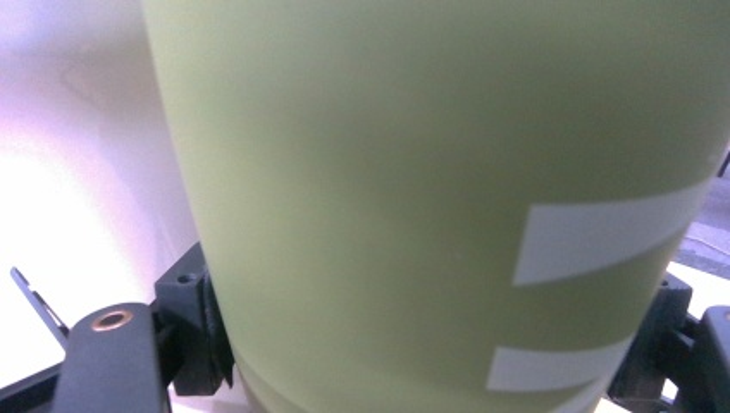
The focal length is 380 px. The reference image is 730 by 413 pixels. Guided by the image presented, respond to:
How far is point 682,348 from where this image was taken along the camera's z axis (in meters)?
0.066

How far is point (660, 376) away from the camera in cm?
7.0

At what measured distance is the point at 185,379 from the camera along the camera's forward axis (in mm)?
73

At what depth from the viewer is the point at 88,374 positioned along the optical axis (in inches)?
2.03

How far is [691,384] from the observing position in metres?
0.065

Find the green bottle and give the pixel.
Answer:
(414,198)

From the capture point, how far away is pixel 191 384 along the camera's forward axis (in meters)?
0.073

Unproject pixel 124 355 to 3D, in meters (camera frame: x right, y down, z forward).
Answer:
(-0.036, 0.022, 0.056)

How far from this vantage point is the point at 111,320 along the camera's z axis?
64 millimetres

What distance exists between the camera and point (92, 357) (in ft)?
0.179
